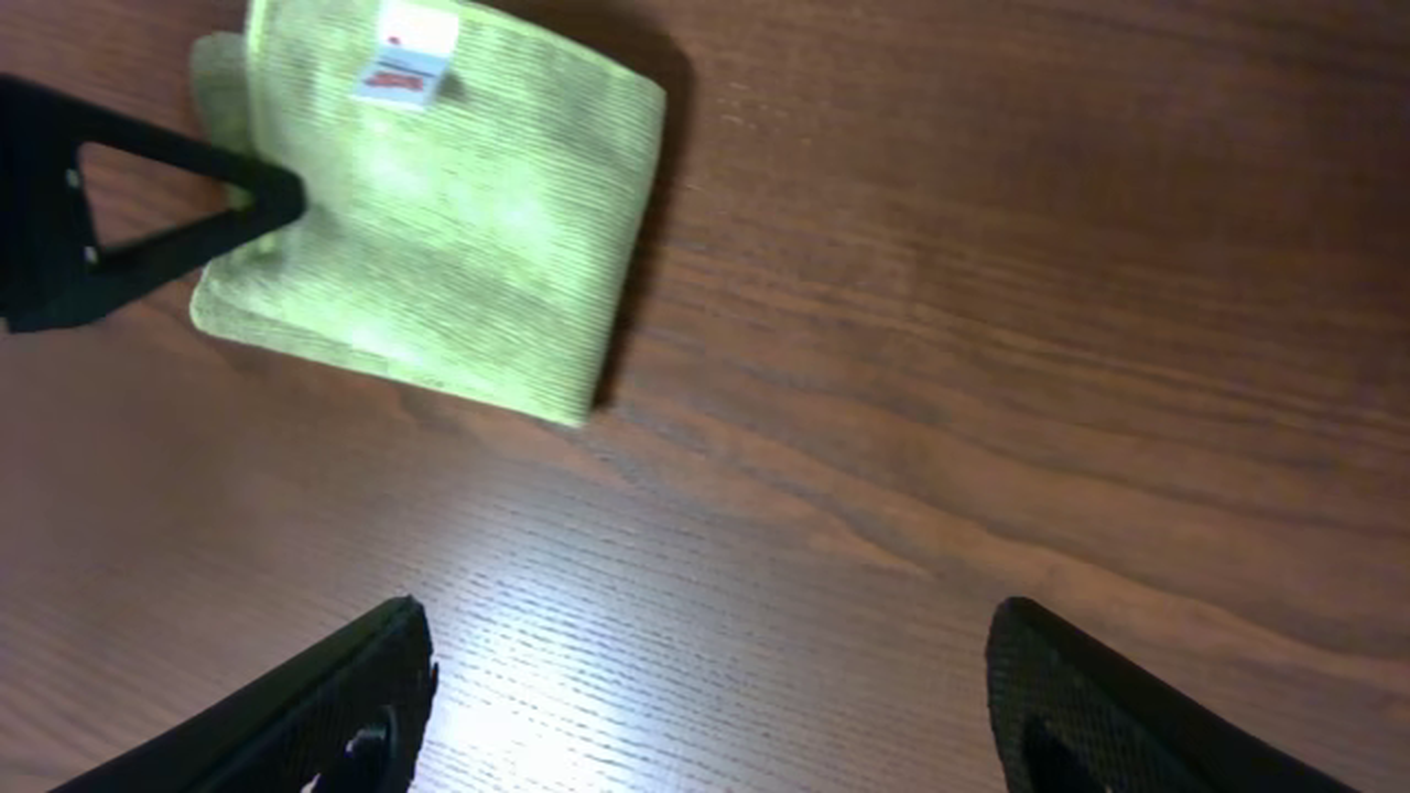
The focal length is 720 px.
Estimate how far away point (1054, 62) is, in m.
0.242
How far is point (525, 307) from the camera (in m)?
0.249
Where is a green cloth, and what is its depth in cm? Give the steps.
Pixel: (437, 285)
Opposite edges: (209, 135), (634, 243)
Size in the image = √((634 − 209)² + (243 − 135)²) = 439 px
Actual size ≈ 16.2 cm
Depth = focal length × actual size / size in the image = 720 × 16.2 / 439 = 26.6 cm
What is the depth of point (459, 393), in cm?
25.8
